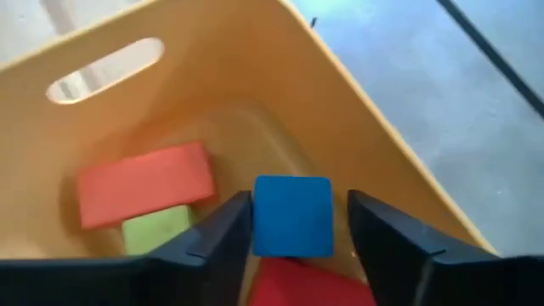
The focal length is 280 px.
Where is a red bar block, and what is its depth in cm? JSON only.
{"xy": [291, 284], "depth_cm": 11.6}
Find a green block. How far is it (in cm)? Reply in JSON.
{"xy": [151, 229], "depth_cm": 11.6}
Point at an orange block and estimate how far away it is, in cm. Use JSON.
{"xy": [159, 179], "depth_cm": 12.6}
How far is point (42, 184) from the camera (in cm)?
11.4
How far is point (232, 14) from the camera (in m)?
0.112
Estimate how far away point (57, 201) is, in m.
0.124
